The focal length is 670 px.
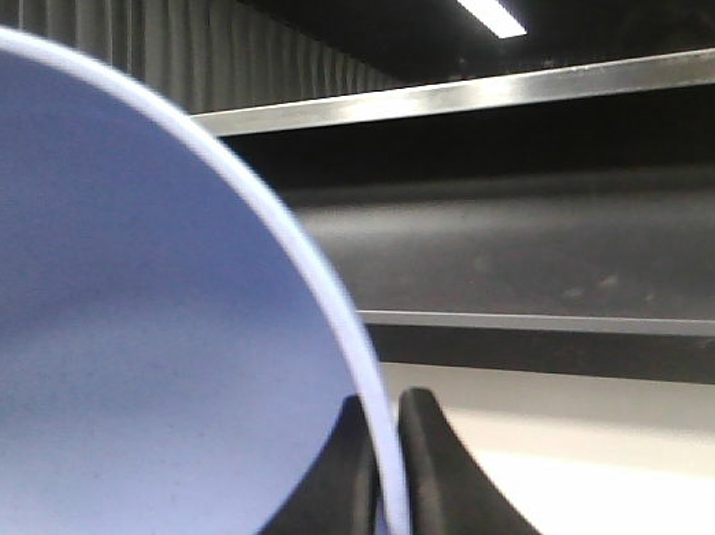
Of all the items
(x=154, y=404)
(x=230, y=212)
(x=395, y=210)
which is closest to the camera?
(x=230, y=212)

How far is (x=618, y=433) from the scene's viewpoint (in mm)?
348

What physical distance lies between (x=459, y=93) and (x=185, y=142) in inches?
9.60

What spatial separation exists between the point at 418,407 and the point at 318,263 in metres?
0.03

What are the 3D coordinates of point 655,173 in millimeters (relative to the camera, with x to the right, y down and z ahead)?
(143, -45, 316)

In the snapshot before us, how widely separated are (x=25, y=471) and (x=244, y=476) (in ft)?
0.17

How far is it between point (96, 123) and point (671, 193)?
277mm

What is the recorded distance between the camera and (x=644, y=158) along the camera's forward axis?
1.029 ft

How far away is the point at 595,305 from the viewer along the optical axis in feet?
1.04

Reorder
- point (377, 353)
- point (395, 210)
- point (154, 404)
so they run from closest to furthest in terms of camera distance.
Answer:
point (154, 404), point (377, 353), point (395, 210)

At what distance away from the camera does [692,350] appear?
0.914 feet

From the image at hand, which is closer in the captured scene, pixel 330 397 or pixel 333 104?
pixel 330 397

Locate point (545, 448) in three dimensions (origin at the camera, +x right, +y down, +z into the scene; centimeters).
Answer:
(10.3, 9.8, 36.3)

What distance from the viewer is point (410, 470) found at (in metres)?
0.09

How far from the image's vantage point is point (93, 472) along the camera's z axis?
158 millimetres

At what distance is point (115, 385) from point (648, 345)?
22.4 centimetres

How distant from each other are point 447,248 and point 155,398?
23.4 cm

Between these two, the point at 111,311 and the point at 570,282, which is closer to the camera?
the point at 111,311

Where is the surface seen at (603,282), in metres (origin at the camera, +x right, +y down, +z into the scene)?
(0.120, 0.007, 0.323)

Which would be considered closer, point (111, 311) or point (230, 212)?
point (230, 212)

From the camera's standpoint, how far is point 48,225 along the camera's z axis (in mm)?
146

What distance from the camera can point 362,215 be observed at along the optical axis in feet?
1.29

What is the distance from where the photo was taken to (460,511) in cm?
7.7
